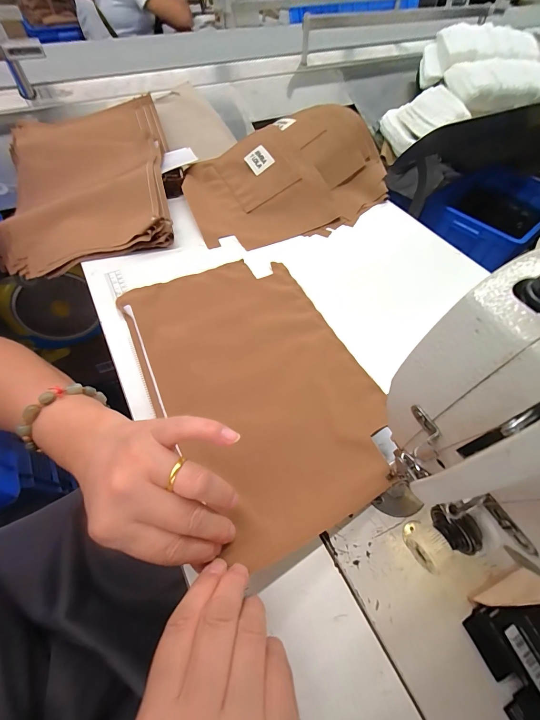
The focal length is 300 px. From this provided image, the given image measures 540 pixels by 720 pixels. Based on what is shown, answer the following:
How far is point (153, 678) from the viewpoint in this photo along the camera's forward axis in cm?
14.7

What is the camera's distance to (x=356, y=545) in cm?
25.4

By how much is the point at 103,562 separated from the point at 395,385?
0.372m

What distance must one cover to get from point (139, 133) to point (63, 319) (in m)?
0.463

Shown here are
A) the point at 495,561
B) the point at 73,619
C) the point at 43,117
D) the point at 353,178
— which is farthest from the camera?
the point at 43,117

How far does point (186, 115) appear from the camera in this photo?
710 mm

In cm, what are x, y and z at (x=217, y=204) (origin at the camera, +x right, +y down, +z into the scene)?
(-9.5, -28.3, 53.9)

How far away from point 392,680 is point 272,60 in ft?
4.017

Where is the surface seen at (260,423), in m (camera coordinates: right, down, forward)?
(-0.010, 0.065, 0.302)

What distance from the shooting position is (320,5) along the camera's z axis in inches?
43.04

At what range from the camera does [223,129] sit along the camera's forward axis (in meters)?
0.735

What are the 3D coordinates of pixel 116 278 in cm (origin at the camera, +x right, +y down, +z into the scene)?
(-21.9, -11.7, 42.4)

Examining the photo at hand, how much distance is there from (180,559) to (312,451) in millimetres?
148

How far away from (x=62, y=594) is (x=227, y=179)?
25.21 inches

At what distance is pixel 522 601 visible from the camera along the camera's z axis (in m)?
0.205

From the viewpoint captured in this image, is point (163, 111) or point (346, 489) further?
point (163, 111)

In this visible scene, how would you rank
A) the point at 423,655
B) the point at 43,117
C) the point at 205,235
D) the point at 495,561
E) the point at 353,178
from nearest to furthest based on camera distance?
the point at 423,655
the point at 495,561
the point at 205,235
the point at 353,178
the point at 43,117

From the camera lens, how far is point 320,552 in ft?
0.826

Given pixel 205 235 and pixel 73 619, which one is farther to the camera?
pixel 205 235

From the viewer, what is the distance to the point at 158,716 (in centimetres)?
13.4

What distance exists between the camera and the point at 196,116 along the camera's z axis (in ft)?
2.348

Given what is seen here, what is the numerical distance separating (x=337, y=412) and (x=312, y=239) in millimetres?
316

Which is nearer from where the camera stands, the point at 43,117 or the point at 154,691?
the point at 154,691
